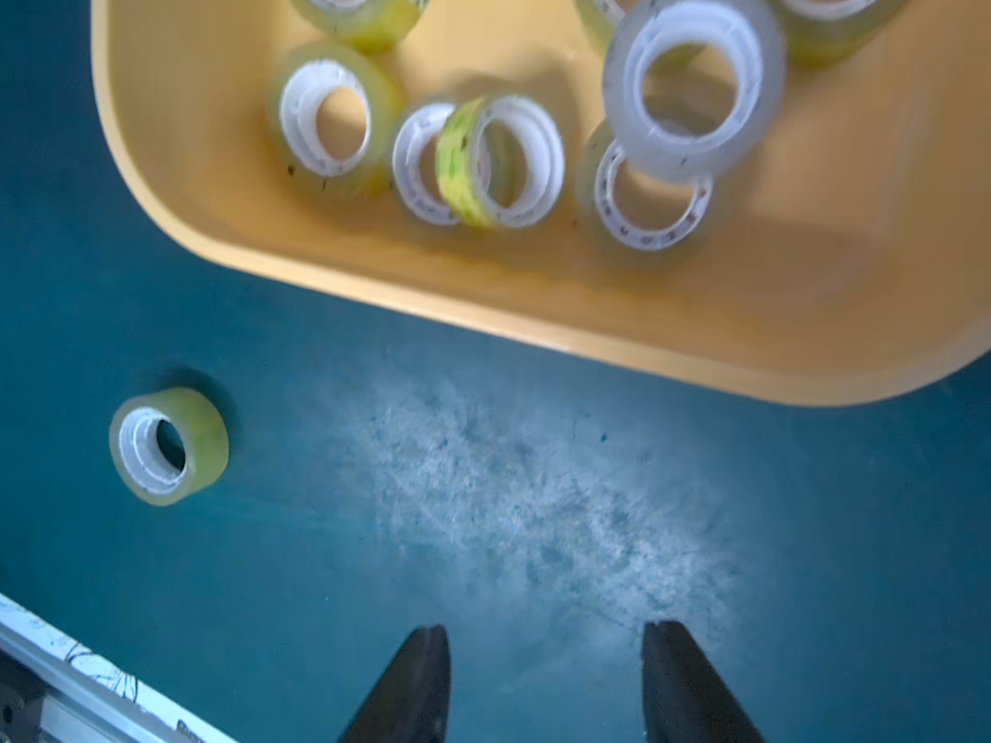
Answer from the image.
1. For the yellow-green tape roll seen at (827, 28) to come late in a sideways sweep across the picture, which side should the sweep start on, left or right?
left
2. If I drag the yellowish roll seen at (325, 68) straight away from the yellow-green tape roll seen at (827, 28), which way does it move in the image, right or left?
left
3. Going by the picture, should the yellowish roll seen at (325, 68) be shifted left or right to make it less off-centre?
right
